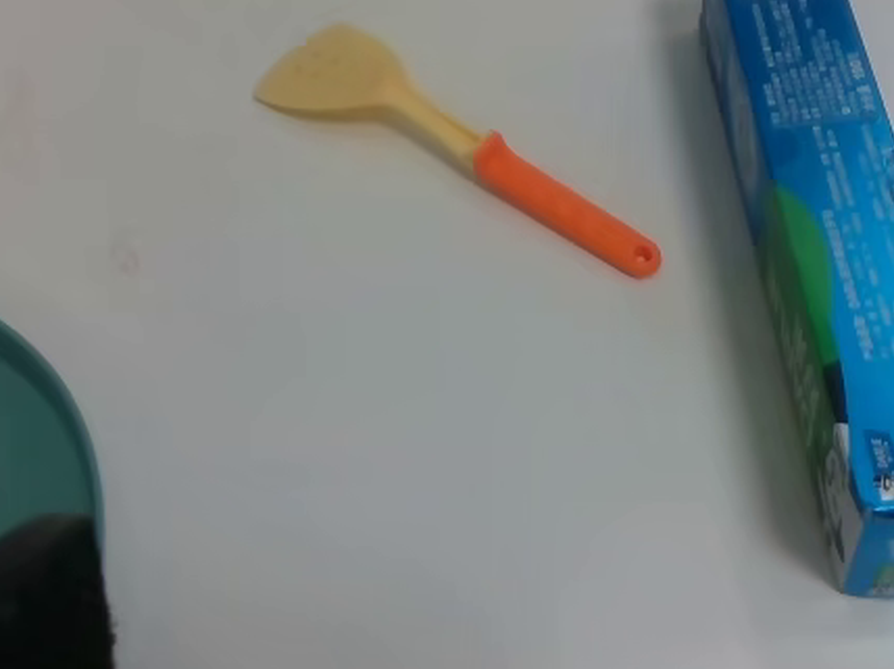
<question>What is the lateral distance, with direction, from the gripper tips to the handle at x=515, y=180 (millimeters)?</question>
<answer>left: 14 mm</answer>
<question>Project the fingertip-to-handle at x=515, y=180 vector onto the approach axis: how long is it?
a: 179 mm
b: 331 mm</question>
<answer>b</answer>
